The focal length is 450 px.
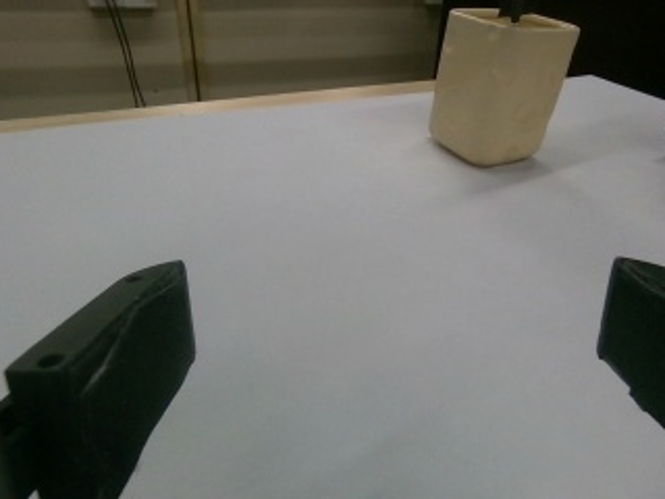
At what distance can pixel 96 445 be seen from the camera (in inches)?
2.51

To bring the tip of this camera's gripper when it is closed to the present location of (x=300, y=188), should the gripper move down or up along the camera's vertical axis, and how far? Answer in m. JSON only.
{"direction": "up", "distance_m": 0.051}

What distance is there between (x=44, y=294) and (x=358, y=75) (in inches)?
66.42

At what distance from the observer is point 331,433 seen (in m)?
0.17

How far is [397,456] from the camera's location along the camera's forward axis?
0.17 metres

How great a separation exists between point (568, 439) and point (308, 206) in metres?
0.20

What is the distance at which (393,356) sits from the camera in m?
0.21

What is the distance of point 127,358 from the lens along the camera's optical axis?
0.07 metres

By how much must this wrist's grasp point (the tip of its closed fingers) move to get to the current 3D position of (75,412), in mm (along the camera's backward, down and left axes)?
(52, 15, 49)

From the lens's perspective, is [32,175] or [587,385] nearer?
[587,385]

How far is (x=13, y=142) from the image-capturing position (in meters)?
0.35

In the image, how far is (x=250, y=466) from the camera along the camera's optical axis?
0.16 metres

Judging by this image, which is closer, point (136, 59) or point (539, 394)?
point (539, 394)

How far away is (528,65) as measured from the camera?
321 mm

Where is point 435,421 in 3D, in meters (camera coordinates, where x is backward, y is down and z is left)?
(-0.180, 0.069, -0.042)

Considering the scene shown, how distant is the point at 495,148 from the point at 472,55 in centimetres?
7.4

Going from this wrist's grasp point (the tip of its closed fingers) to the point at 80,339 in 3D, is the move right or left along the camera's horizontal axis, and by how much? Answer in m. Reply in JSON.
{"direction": "left", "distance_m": 0.051}

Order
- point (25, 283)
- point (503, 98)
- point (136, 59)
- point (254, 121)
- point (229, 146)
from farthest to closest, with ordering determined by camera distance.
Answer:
point (136, 59) → point (254, 121) → point (229, 146) → point (503, 98) → point (25, 283)

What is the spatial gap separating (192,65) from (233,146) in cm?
119.1

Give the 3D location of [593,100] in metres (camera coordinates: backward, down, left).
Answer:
(-0.560, -0.191, -0.335)

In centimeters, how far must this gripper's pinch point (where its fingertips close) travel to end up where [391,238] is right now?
17.3

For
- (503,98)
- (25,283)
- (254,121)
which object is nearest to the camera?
(25,283)

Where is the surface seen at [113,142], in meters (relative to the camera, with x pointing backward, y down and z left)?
(-0.367, -0.086, 0.176)

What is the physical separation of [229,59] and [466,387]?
1.49 m

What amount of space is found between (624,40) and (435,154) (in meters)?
0.99

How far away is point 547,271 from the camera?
266 millimetres

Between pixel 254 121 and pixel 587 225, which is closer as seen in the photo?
pixel 587 225
